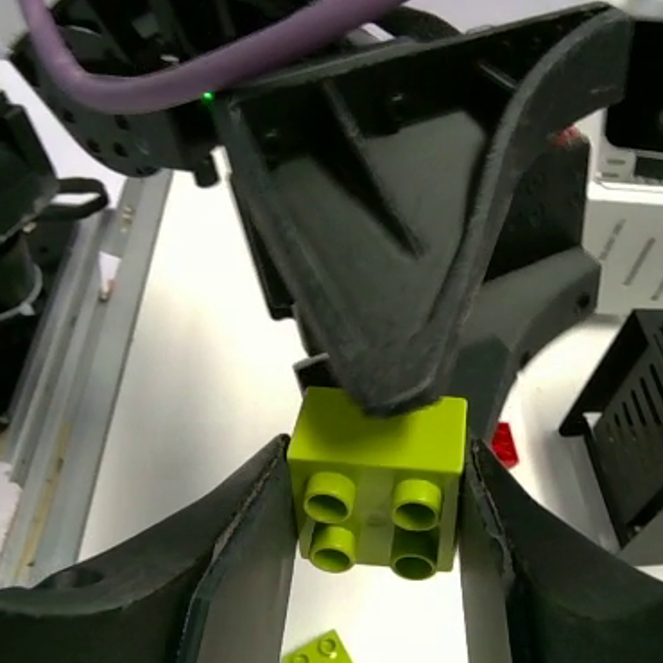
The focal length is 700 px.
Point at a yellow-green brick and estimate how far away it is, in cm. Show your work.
Pixel: (375, 481)
Endpoints: (292, 477), (458, 490)
Size in pixels = sqrt((458 - 292)**2 + (490 - 477)**2) = 167 px
True size ~ 3.0 cm
Distance from the camera = focal length * true size / size in pixels = 700 * 3.0 / 167 = 12.6 cm
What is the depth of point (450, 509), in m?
0.132
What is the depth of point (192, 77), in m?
0.151
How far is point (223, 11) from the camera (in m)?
0.209
